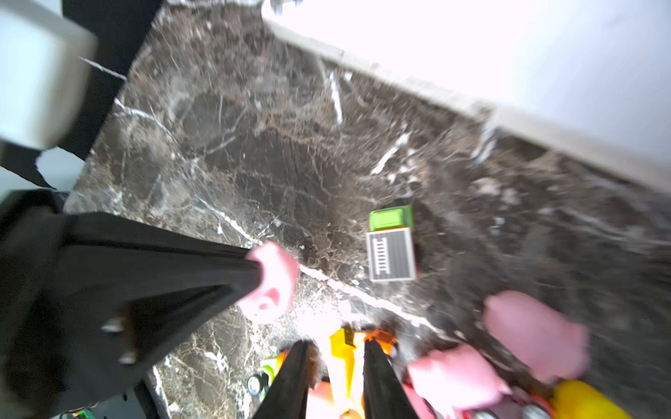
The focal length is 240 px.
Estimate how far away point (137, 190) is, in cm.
31.1
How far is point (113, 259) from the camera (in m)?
0.09
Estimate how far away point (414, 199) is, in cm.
17.6
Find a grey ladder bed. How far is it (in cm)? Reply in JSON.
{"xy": [390, 242], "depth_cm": 14.2}
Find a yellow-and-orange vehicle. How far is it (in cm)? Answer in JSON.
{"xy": [344, 359], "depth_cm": 15.7}
